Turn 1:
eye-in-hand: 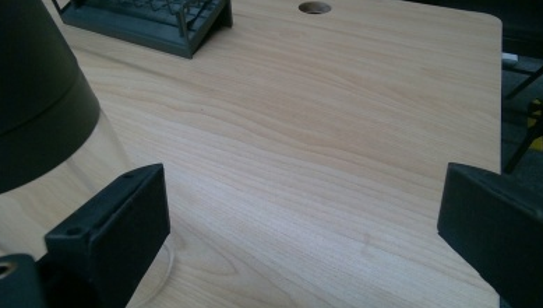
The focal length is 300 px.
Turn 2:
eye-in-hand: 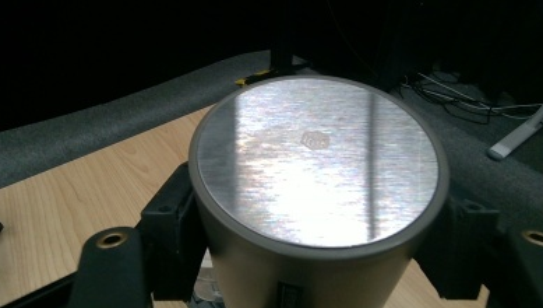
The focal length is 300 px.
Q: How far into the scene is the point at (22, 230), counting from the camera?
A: 379 millimetres
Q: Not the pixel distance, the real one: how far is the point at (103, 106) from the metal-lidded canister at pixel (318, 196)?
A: 1562 millimetres
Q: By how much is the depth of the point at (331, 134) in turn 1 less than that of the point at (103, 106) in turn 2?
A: 1130 millimetres
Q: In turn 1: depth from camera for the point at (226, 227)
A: 206 millimetres
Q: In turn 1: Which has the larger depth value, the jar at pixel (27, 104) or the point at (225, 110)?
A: the point at (225, 110)
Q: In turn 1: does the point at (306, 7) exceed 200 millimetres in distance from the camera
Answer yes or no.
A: yes
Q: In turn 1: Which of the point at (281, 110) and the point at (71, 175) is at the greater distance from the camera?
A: the point at (281, 110)
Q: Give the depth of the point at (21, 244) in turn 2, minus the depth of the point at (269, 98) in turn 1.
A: 65 millimetres
